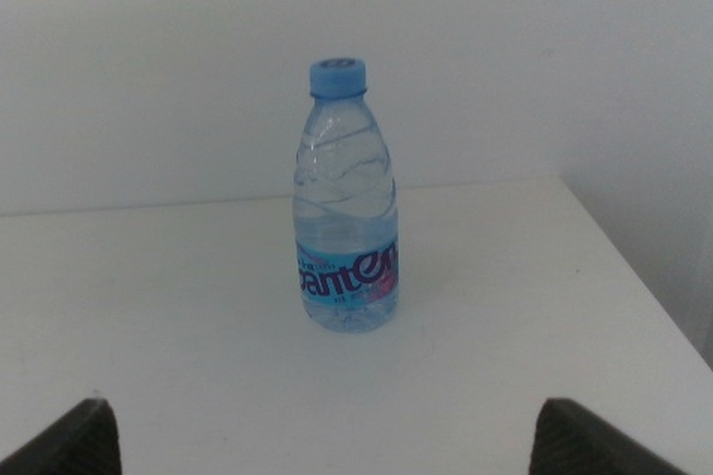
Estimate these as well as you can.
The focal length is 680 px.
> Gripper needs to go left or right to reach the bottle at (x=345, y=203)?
right
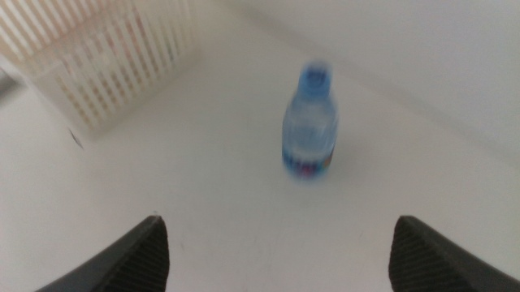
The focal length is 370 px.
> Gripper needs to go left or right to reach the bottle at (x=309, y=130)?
right
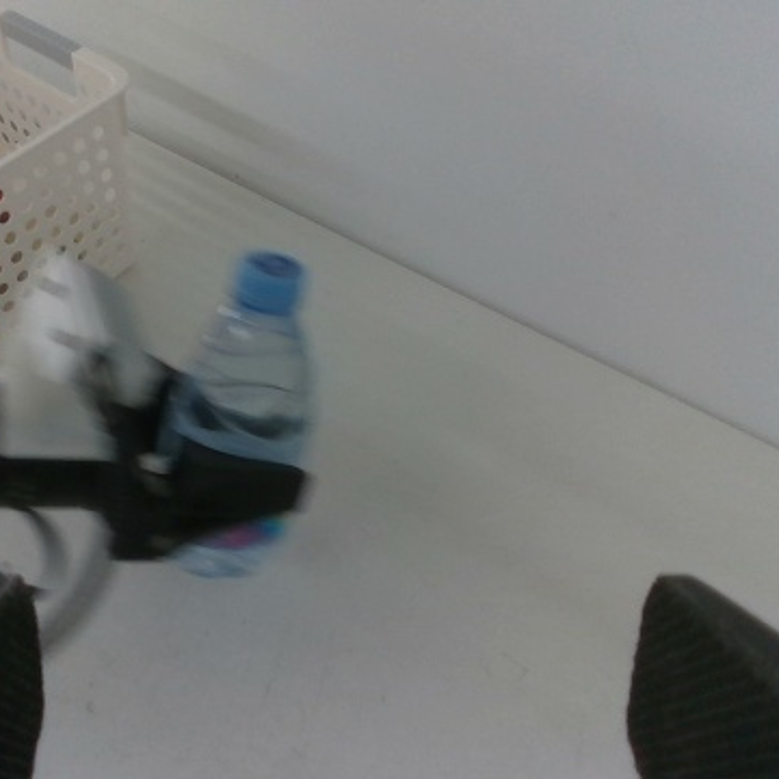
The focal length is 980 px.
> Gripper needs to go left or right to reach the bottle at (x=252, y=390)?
left
